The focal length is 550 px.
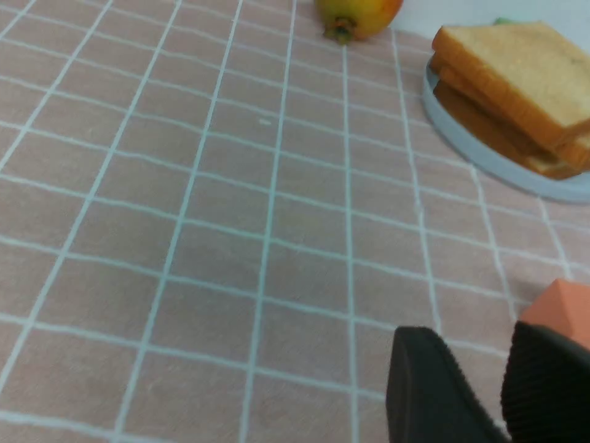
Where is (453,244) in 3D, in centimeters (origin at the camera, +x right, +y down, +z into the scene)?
(9.8, 1.4, 35.2)

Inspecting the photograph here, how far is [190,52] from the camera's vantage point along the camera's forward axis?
0.416m

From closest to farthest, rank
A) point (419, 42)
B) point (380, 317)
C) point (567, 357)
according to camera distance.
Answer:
point (567, 357) < point (380, 317) < point (419, 42)

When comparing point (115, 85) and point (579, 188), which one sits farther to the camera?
point (579, 188)

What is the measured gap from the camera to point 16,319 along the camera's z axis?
22.8 centimetres

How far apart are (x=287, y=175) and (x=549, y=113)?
0.562ft

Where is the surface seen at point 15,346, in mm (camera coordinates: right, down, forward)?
(-114, 51, 220)

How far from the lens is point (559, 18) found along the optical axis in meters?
0.549

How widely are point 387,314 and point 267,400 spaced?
0.286 ft

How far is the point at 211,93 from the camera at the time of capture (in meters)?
0.387

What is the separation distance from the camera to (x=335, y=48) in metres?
0.491

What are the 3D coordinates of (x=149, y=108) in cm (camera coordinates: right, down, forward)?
(-9.4, -7.3, 35.6)

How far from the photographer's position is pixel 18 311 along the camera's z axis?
0.231 m

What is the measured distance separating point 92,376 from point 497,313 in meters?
0.221

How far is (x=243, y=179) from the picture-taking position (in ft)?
1.100

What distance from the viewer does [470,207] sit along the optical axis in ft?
1.264

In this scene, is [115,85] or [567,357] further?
[115,85]

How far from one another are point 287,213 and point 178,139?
0.275 feet

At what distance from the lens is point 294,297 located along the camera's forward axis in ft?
0.932

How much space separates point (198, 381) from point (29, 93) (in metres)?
0.211

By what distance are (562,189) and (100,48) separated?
344 millimetres

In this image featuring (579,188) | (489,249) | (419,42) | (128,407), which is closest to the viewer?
(128,407)

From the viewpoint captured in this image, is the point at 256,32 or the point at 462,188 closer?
the point at 462,188
